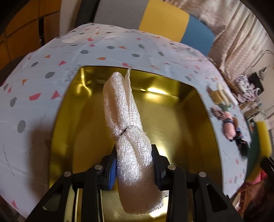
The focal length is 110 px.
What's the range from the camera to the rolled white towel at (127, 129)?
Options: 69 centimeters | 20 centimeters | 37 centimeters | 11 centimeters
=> 11 centimeters
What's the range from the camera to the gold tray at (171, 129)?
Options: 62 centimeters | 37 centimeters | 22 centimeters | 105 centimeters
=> 22 centimeters
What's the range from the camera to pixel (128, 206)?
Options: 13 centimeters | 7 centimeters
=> 7 centimeters
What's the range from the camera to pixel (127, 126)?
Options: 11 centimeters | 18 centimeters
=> 11 centimeters
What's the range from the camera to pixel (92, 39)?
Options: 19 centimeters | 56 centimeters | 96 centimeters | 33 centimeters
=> 33 centimeters
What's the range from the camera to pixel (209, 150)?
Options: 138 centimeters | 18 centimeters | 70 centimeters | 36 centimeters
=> 18 centimeters
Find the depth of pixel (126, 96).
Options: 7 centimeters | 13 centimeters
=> 13 centimeters
